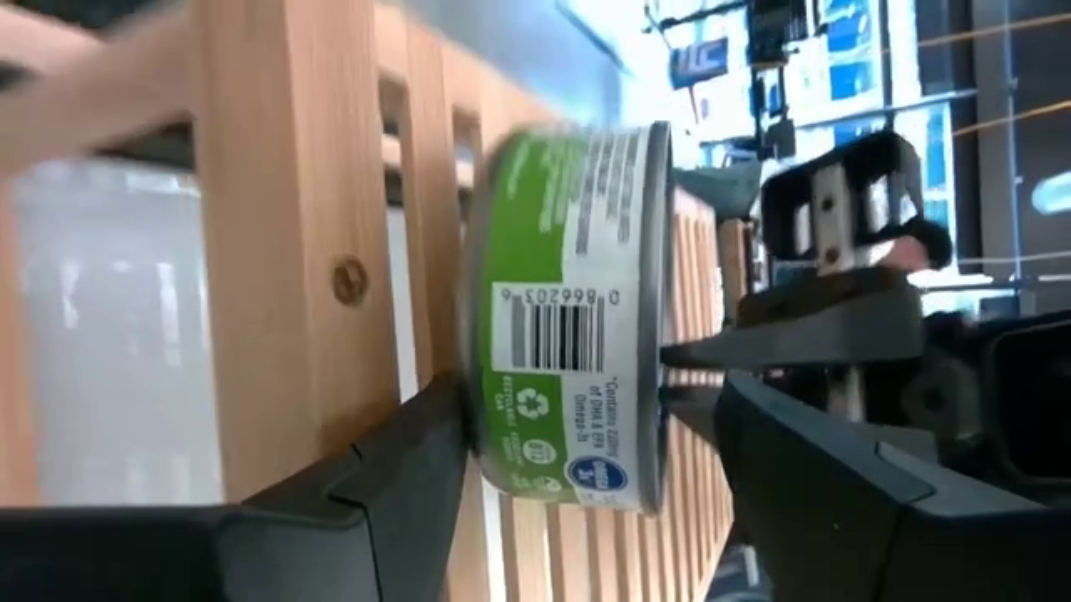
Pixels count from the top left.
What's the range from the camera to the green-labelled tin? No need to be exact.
Maybe 10 centimeters.
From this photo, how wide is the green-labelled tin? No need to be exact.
Approximately 4 centimeters.
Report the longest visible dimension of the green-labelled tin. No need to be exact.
Maybe 7 centimeters.
